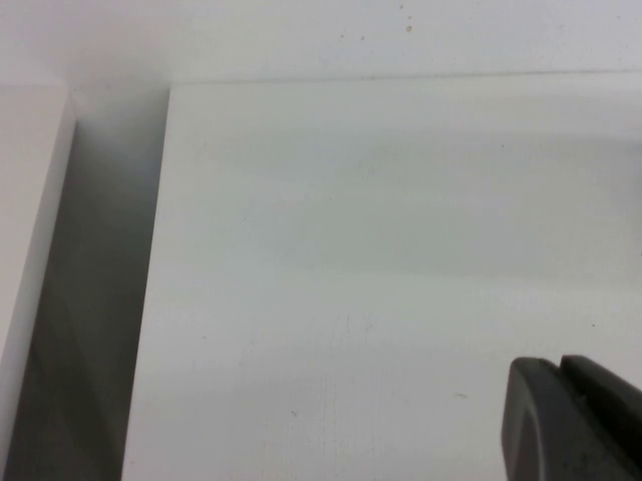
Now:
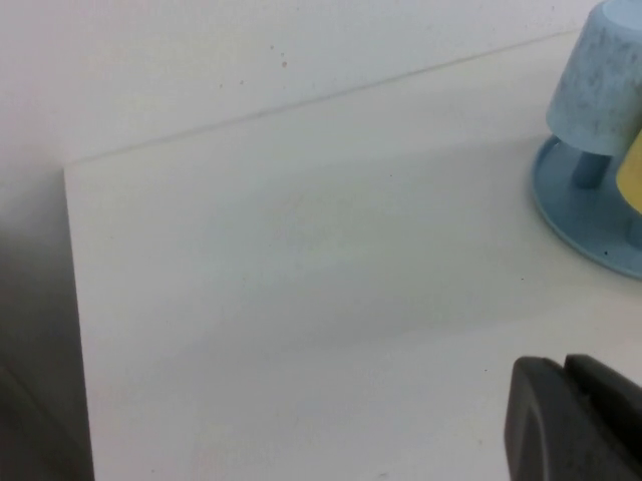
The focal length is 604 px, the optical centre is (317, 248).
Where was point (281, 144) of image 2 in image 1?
[388, 107]
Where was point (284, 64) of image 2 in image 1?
[409, 29]
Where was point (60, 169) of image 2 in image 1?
[167, 88]
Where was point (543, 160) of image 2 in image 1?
out of view
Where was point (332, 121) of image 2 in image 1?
[444, 98]
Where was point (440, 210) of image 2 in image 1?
[552, 187]
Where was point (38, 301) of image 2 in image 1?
[106, 228]
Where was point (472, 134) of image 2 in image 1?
[594, 132]
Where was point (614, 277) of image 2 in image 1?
out of view
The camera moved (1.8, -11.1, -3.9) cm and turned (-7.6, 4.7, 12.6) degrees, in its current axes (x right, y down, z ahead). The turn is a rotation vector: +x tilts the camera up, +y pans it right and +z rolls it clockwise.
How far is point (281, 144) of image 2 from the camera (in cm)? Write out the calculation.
Same point in image 1: (388, 107)
Lens distortion: small
Without the rotation = (388, 107) rotated by (7.6, -4.7, -12.6) degrees = (298, 13)
Disparity in y = 13 − 144 = -131 px
Pixels from centre = 13 − 248 = -235 px
Depth = (focal length × move down − pixels from centre × move ahead) ÷ disparity = (604 × (-11.1) − (-235) × (-3.9)) ÷ (-131) = (-6704.4 − 916.5) ÷ (-131) = -7620.9 ÷ (-131) = 58.2 cm
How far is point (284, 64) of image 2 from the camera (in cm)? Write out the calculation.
Same point in image 1: (409, 29)
Lens distortion: small
Without the rotation = (409, 29) rotated by (7.6, -4.7, -12.6) degrees = (302, -75)
Disparity in y = -75 − 64 = -139 px
Pixels from centre = -75 − 248 = -323 px
Depth = (focal length × move down − pixels from centre × move ahead) ÷ disparity = (604 × (-11.1) − (-323) × (-3.9)) ÷ (-139) = (-6704.4 − 1259.7) ÷ (-139) = -7964.1 ÷ (-139) = 57.3 cm
